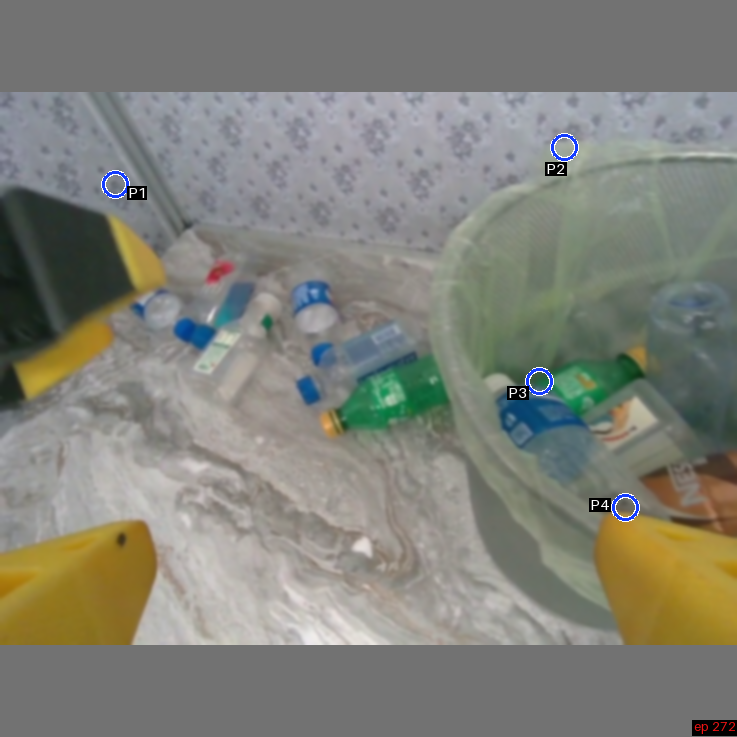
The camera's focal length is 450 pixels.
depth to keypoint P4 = 24 cm
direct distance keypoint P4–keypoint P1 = 84 cm
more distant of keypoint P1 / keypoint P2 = keypoint P1
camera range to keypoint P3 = 39 cm
